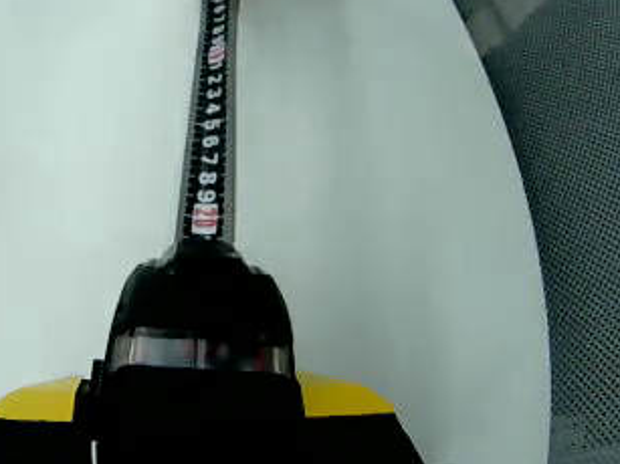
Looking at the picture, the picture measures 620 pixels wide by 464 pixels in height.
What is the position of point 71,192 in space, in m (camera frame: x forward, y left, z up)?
(0.170, 0.105, 0.016)

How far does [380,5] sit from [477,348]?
0.807 feet

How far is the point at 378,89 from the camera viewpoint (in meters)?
0.251

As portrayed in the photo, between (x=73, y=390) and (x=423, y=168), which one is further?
(x=423, y=168)

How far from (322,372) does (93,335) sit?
0.093 meters

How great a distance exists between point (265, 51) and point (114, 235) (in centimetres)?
14.1

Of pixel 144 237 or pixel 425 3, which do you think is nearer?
pixel 144 237

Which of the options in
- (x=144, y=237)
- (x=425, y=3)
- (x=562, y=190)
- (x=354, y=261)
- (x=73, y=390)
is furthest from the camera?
(x=425, y=3)

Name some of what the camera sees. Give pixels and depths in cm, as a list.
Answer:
- black tape measure case (194, 366): 8.1 cm
- blade (207, 118): 19.6 cm

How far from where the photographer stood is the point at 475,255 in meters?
0.222

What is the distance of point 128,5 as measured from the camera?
0.225m

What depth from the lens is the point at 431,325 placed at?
0.198 meters

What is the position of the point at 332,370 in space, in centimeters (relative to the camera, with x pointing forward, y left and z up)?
(17.6, -1.1, -5.8)

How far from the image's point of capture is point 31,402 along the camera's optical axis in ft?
0.257

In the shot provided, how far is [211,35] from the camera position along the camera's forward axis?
222mm

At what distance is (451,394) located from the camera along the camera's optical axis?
7.37 inches

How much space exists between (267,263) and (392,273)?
60mm

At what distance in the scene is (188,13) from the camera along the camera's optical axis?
23.6cm
